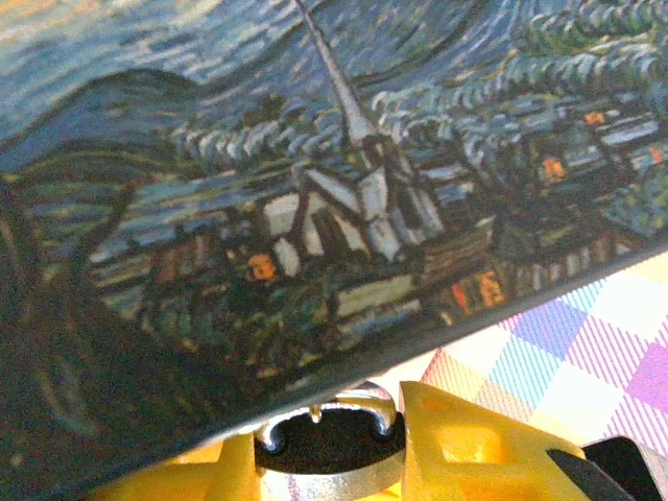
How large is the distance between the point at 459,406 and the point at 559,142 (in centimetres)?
4.7

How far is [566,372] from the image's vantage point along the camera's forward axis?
0.648m

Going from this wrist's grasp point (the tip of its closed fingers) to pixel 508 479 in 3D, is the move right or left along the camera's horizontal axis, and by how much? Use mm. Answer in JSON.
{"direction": "right", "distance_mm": 24}

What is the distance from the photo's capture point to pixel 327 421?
7.0 cm

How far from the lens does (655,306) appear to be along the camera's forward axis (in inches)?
24.41

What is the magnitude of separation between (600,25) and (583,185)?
0.099 feet

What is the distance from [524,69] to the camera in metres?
0.067

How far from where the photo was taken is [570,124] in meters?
0.064

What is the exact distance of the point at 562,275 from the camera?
6.0 centimetres

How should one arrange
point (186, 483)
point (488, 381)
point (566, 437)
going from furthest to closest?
point (488, 381) → point (566, 437) → point (186, 483)

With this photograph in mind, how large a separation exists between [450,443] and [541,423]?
70.1 cm

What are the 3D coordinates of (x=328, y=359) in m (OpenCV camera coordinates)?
(0.000, 0.015, 0.057)

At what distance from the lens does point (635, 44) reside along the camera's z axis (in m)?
0.068

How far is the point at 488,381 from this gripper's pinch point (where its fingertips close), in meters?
0.691

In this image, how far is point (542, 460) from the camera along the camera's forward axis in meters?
0.059

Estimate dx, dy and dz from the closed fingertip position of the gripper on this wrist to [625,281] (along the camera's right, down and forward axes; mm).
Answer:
(476, 12, 556)

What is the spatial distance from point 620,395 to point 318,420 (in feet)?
2.350

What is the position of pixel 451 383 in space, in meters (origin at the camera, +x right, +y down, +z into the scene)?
(0.220, 0.235, 0.727)

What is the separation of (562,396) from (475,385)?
0.433 ft

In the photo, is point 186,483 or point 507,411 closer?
point 186,483

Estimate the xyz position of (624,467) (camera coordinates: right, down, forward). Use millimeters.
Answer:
(109, 79, 149)

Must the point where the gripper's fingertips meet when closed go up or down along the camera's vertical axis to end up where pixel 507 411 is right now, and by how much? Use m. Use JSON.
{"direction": "down", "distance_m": 0.228}

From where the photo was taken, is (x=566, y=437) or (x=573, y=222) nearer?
(x=573, y=222)

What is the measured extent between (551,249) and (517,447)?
30mm

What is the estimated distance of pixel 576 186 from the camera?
6.2 centimetres

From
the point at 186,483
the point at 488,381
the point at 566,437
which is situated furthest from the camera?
the point at 488,381
